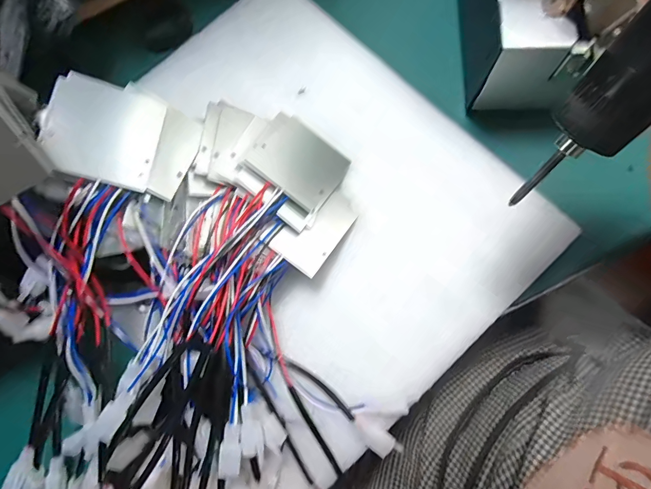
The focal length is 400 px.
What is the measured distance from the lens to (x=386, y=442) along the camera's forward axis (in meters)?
0.270

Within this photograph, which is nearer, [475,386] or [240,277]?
[240,277]

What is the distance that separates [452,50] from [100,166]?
1.092 ft

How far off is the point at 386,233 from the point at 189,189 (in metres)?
0.153

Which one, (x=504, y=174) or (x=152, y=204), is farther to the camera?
(x=504, y=174)

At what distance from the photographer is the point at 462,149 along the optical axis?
0.323 metres

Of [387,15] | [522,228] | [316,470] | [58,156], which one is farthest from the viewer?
[387,15]

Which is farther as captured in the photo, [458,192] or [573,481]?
[458,192]

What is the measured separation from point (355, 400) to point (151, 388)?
5.29 inches

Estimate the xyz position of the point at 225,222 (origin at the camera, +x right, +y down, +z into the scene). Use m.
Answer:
(-0.070, -0.015, 0.277)

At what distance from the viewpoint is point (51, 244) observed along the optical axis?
0.777ft

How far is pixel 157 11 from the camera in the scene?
0.376m

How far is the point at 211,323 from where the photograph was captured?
25.9 centimetres

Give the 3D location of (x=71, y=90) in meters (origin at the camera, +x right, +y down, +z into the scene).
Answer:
(-0.163, -0.099, 0.254)

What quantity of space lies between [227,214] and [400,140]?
0.509 feet

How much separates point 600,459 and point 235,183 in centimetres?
27.1

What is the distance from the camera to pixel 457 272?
309mm

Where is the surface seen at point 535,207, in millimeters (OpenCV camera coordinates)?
(164, -29, 309)

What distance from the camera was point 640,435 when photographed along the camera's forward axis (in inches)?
8.01

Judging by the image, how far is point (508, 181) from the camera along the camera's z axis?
315 millimetres

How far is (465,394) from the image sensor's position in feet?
1.147

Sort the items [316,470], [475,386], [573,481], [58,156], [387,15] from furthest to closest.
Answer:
[387,15] > [475,386] > [316,470] > [58,156] > [573,481]
